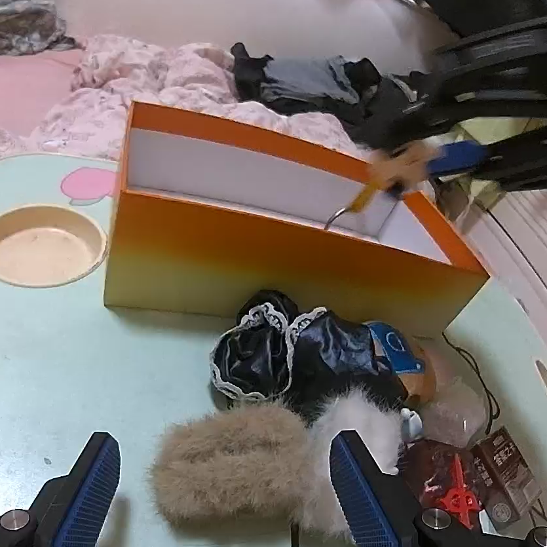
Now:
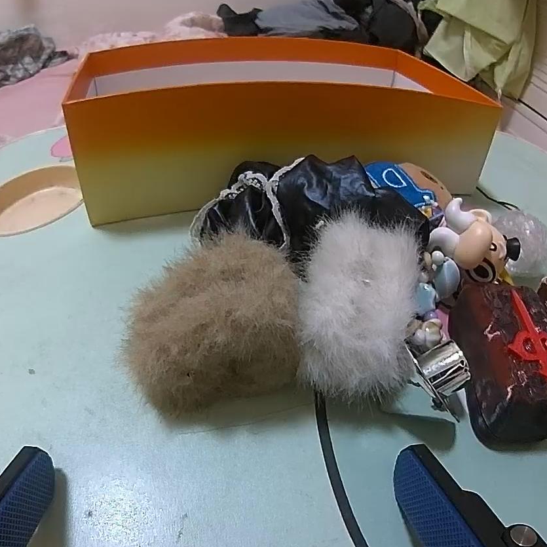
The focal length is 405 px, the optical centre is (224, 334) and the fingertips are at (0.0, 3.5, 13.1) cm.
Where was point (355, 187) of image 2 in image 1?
[363, 361]
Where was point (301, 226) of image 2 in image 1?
[306, 377]
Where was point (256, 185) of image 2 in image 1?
[276, 325]
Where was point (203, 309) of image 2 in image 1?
[244, 471]
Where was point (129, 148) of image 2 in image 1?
[171, 252]
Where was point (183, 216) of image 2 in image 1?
[194, 320]
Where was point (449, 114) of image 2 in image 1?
[446, 277]
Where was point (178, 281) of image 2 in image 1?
[217, 431]
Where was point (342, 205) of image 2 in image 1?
[350, 376]
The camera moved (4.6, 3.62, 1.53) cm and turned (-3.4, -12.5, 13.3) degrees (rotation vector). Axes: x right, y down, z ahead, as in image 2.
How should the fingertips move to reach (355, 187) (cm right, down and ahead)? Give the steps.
In image 1: (363, 361)
Lens distortion: significant, but it mostly cancels in the depth
Corrected for the turn = (363, 361) rotated by (3.4, 12.5, -13.3) degrees = (471, 291)
Shift in x = 471 - 355 = 116 px
Pixels from centre = 471 - 224 = 247 px
Depth = (focal length * move right - pixels from centre * move ahead) / shift = (405 * 4.6 - 247 * 1.53) / 116 = (1863 - 377.91) / 116 = 1485.09 / 116 = 12.8 cm
Right of the camera ≈ 4.5 cm
Down from the camera ≈ -5.1 cm
From the fingertips = (right, down, depth) - fingertips = (4.5, -5.1, 12.8) - (0.0, 3.5, 13.1) = (4.5, -8.6, -0.3) cm
Would closing now pinch that exact spot? no
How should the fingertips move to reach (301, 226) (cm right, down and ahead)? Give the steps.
In image 1: (306, 377)
Lens distortion: small
Corrected for the turn = (306, 377) rotated by (3.4, 12.5, -13.3) degrees = (408, 323)
Shift in x = 408 - 301 = 107 px
Pixels from centre = 408 - 224 = 184 px
Depth = (focal length * move right - pixels from centre * move ahead) / shift = (405 * 4.6 - 184 * 1.53) / 107 = (1863 - 281.52) / 107 = 1581.48 / 107 = 14.8 cm
Right of the camera ≈ 2.9 cm
Down from the camera ≈ -4.1 cm
From the fingertips = (right, down, depth) - fingertips = (2.9, -4.1, 14.8) - (0.0, 3.5, 13.1) = (2.9, -7.6, 1.7) cm
Would closing now pinch that exact spot? no
